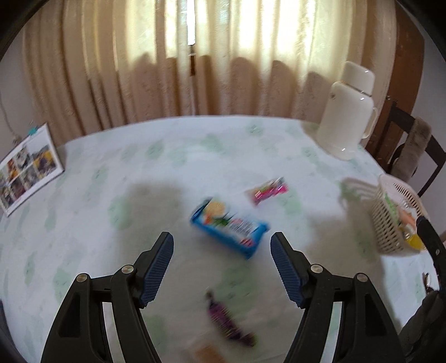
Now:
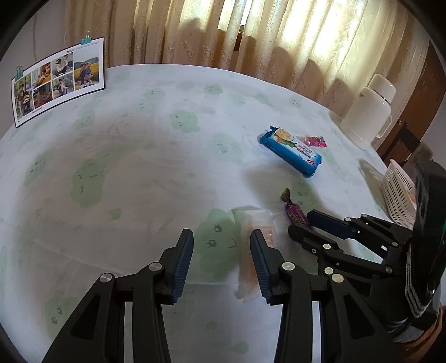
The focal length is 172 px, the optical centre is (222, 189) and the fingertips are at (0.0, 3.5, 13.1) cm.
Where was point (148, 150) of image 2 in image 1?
[93, 256]
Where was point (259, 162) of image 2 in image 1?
[187, 253]
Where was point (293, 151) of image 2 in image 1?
[223, 233]
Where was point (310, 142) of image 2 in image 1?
[260, 197]
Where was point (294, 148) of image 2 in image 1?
[226, 227]
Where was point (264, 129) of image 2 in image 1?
[199, 201]
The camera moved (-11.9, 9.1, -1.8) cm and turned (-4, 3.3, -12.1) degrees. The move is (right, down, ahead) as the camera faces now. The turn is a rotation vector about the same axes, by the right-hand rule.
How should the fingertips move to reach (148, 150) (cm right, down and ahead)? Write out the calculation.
Same point in image 1: (93, 256)
Lens distortion: too large to triangulate
Depth: about 19.2 cm
Right of the camera: about -9.0 cm
Down from the camera: about -4.7 cm
From the fingertips = (right, down, depth) - fingertips = (-9.0, -4.7, 19.2) - (0.0, 3.5, 13.1) = (-9.0, -8.2, 6.1) cm
Is that point where the fingertips would close? no
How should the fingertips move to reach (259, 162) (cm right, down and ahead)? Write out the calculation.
Same point in image 1: (187, 253)
Lens distortion: small
Without the rotation = (187, 253) rotated by (4, -3.3, 12.1) degrees = (166, 231)
Disparity in x = 166 - 259 = -93 px
Pixels from centre = 166 - 222 = -56 px
Depth = (focal length * move right - pixels from centre * move ahead) / disparity = (172 * (-11.9) - (-56) * (-1.8)) / (-93) = (-2046.8 - 100.8) / (-93) = -2147.6 / (-93) = 23.1 cm
Right of the camera: about 5.1 cm
Down from the camera: about -3.7 cm
From the fingertips = (right, down, depth) - fingertips = (5.1, -3.7, 23.1) - (0.0, 3.5, 13.1) = (5.1, -7.2, 10.0) cm
Is that point where the fingertips would close? no
